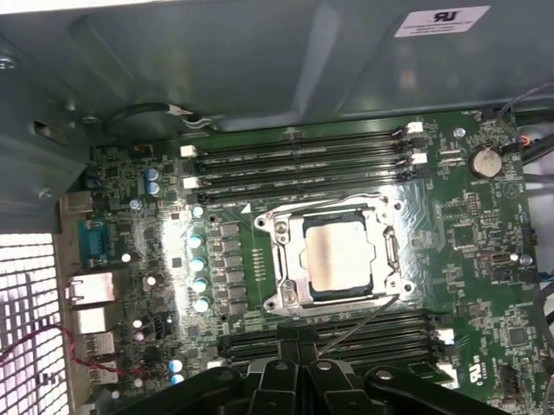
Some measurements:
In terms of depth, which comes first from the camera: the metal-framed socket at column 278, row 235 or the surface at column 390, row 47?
surface at column 390, row 47
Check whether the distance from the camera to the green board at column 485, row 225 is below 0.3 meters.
yes
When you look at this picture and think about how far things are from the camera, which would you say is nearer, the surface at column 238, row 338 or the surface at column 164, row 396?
surface at column 164, row 396
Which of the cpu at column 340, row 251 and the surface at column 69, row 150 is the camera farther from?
cpu at column 340, row 251
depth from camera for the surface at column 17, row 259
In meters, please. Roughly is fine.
0.16
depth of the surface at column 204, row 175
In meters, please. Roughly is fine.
0.23
